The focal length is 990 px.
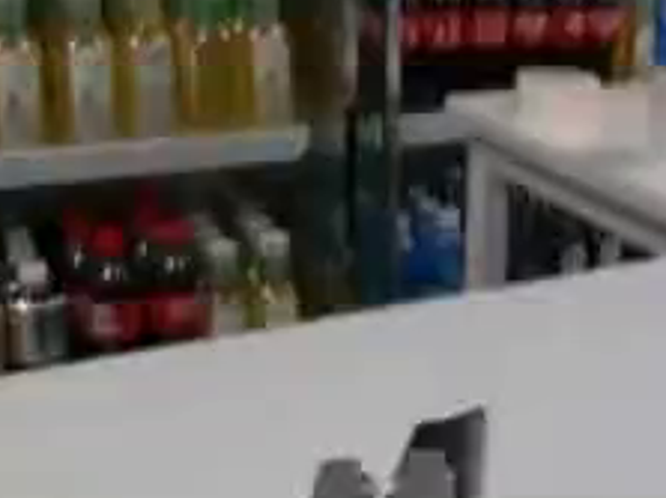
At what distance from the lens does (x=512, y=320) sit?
0.587 metres

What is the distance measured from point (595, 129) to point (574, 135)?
1.36 inches

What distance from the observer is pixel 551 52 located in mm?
1473

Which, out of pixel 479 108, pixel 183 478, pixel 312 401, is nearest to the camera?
pixel 183 478

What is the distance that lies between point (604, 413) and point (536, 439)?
1.77 inches

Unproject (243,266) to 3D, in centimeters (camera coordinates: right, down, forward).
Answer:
(-11.2, 2.3, 138.5)

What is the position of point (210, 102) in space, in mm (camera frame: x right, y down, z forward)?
(-146, -185, 1295)

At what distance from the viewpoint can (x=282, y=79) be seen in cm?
131.1

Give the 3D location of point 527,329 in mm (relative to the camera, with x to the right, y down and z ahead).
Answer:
(114, 48, 573)

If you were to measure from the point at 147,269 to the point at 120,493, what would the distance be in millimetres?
881

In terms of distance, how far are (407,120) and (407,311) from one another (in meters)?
0.735

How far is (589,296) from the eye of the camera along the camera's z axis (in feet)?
2.033

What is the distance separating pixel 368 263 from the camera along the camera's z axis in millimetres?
1328

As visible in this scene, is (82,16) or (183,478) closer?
(183,478)

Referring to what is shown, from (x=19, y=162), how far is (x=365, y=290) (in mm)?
438

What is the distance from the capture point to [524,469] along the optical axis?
0.435m

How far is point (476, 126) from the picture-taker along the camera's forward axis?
3.794 ft

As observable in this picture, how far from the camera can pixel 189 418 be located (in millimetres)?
491

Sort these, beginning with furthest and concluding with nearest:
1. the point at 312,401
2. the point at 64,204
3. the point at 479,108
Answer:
the point at 64,204 > the point at 479,108 > the point at 312,401

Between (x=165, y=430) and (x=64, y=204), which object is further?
(x=64, y=204)

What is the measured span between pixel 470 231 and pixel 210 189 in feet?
1.350

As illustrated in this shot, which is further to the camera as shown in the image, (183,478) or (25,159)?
(25,159)

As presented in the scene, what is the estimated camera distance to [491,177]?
123.5cm
